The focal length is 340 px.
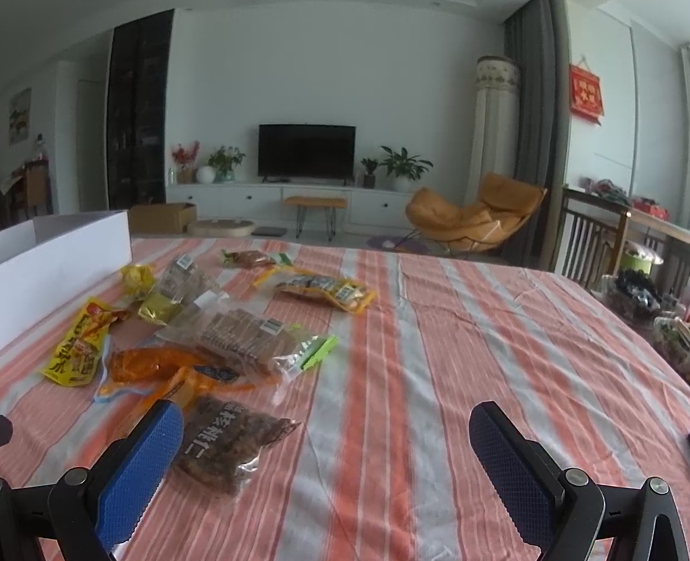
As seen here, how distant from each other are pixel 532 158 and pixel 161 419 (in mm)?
2766

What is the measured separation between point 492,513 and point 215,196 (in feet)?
10.255

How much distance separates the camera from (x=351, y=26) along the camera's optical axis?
247.7 centimetres

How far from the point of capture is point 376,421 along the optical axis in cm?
25.1

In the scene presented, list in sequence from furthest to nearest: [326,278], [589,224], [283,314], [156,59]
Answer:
[156,59] → [589,224] → [326,278] → [283,314]

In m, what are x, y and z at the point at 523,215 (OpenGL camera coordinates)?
(1.134, 0.424, -1.949)

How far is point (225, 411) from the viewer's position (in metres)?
0.222

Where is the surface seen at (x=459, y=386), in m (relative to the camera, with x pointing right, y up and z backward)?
(0.109, -0.097, -0.300)

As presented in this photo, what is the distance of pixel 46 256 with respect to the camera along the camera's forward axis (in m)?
0.334

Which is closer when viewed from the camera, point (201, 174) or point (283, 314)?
point (283, 314)

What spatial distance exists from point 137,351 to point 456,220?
2037mm

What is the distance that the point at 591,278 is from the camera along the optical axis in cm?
173.2

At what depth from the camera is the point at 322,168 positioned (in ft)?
9.477

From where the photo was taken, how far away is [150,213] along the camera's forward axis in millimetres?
2631

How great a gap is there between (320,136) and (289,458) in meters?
2.927

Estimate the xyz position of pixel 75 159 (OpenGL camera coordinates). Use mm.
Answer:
(-3380, 1639, -3186)

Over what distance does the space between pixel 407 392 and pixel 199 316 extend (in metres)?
0.209

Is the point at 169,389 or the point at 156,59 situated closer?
the point at 169,389

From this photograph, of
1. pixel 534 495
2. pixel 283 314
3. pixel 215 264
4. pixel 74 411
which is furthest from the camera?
pixel 215 264

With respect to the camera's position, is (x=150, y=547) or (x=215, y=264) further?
(x=215, y=264)

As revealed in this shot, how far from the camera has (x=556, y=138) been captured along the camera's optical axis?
1982 mm

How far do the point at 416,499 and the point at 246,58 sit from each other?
11.067 feet

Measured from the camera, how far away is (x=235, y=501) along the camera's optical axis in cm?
16.9
